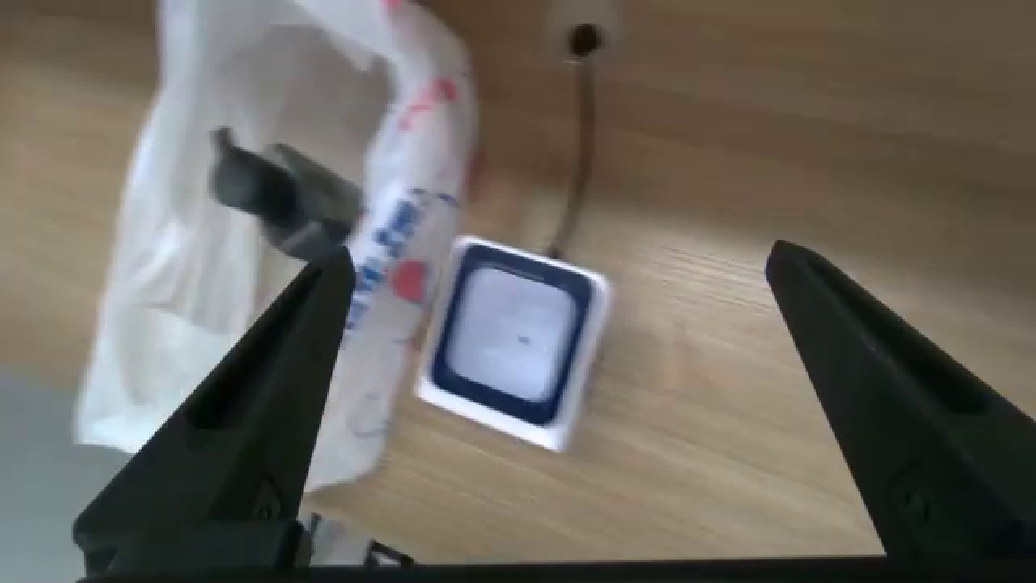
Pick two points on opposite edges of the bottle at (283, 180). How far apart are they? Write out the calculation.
Actual size ≈ 4.7 cm
Opposite edges: (260, 219), (300, 152)
Size in the image = √((300 − 260)² + (219 − 152)²) = 78 px
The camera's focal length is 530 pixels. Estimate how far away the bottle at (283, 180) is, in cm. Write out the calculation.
Distance = focal length × actual size ÷ size in the image = 530 × 4.7 ÷ 78 = 31.9 cm
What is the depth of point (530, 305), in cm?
30.0
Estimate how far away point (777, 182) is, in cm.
34.2
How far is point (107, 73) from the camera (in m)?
0.504
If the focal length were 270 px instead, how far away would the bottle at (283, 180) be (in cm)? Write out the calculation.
Distance = focal length × actual size ÷ size in the image = 270 × 4.7 ÷ 78 = 16.3 cm
